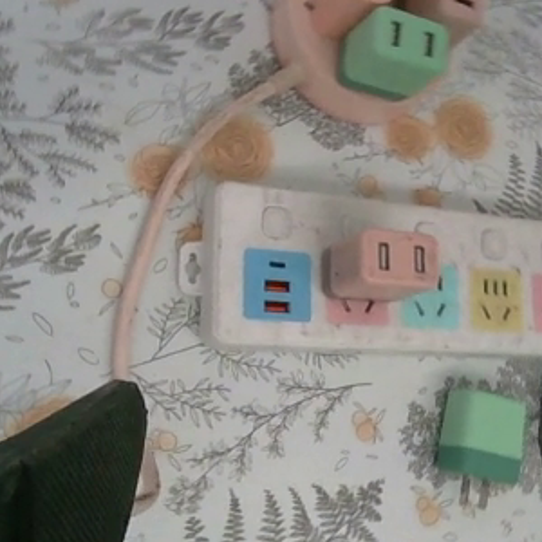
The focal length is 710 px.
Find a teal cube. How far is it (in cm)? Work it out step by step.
Location: (394, 53)
Endpoints: (343, 40), (446, 69)
Apparent span = sqrt((446 - 343)^2 + (69 - 40)^2) = 107 px
Actual span: about 5.4 cm
Depth = focal length * actual span / apparent span = 710 * 5.4 / 107 = 35.8 cm
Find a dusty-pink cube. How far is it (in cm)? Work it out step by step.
Location: (385, 262)
Endpoints: (326, 264), (438, 264)
Apparent span = 438 - 326 = 112 px
Actual span: about 5.2 cm
Depth = focal length * actual span / apparent span = 710 * 5.2 / 112 = 33.0 cm
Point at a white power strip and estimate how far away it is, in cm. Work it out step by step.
Location: (530, 288)
Endpoints: (441, 353), (445, 210)
Apparent span = sqrt((445 - 441)^2 + (353 - 210)^2) = 143 px
Actual span: about 7.7 cm
Depth = focal length * actual span / apparent span = 710 * 7.7 / 143 = 38.2 cm
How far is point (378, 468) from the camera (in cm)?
38.0
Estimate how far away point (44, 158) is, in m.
0.33
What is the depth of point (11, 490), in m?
0.09
